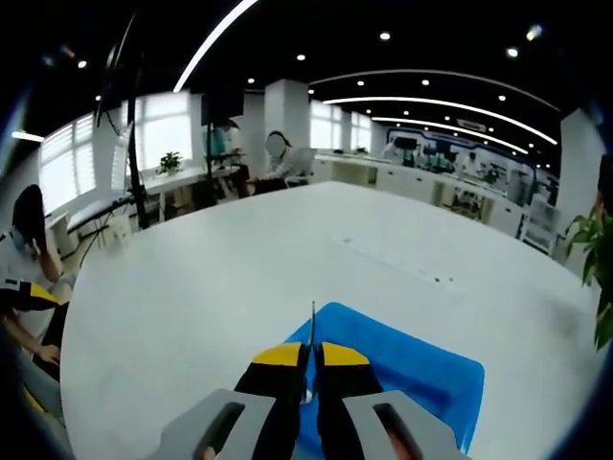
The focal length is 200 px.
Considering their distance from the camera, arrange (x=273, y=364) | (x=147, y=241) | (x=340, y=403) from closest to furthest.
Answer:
1. (x=340, y=403)
2. (x=273, y=364)
3. (x=147, y=241)

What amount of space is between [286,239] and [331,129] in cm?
581.2

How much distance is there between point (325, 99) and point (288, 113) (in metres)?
1.92

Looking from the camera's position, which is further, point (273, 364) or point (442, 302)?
point (442, 302)

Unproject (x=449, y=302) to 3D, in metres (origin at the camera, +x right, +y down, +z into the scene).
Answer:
(0.213, 0.085, 0.245)

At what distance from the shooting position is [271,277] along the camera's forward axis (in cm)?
30.4

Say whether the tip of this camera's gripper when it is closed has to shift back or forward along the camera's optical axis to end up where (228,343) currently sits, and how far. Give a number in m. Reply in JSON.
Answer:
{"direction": "forward", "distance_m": 0.067}

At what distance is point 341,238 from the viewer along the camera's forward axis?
43.2 cm

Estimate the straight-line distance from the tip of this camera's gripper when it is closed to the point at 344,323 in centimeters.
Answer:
6.2

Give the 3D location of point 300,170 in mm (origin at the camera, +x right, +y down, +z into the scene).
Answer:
(-100, -860, 2186)

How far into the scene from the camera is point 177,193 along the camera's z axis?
2.38 m

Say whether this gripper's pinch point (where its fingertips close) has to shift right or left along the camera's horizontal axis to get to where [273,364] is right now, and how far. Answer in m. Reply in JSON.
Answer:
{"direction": "left", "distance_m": 0.019}

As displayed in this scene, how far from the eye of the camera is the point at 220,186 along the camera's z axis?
2.01 meters

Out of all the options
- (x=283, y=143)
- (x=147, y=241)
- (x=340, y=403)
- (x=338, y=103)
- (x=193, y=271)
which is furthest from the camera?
(x=338, y=103)

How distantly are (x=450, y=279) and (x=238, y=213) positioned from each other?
562 millimetres

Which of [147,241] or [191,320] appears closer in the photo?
[191,320]

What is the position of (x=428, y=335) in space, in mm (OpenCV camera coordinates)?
(145, 109, 198)

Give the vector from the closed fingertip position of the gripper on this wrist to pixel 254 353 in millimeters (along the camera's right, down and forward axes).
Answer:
(-61, 50, 60)

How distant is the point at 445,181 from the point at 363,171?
1.77 metres

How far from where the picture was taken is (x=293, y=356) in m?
0.08

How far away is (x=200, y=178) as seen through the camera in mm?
1738

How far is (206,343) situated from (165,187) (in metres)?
1.96

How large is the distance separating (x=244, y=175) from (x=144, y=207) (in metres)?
2.02

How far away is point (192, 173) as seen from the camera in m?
1.90

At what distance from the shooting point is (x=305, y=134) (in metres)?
3.95

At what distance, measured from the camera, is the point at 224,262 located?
1.114 feet

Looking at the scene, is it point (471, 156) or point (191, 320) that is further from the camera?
point (471, 156)
